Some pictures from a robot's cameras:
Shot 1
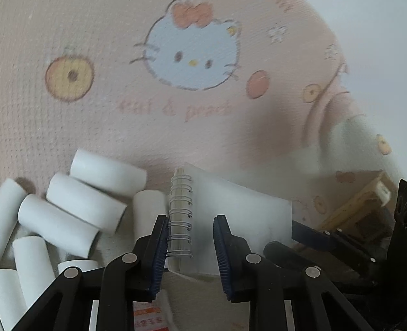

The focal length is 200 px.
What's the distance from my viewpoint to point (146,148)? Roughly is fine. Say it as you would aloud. thirty centimetres
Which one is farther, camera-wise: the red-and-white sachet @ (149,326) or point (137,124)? point (137,124)
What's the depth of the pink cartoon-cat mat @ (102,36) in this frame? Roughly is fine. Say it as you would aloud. nineteen centimetres
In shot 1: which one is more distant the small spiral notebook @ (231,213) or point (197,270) the small spiral notebook @ (231,213)
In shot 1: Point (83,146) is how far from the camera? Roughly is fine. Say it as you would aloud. twenty-three centimetres
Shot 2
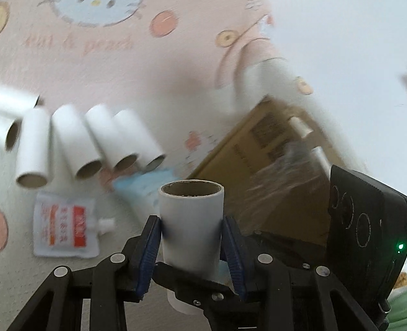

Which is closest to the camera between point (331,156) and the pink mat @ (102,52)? the pink mat @ (102,52)
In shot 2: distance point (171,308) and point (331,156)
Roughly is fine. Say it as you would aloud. forty-six centimetres
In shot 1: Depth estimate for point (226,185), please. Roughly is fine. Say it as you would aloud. nineteen centimetres
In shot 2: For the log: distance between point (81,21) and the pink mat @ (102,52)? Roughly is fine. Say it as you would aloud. seven centimetres
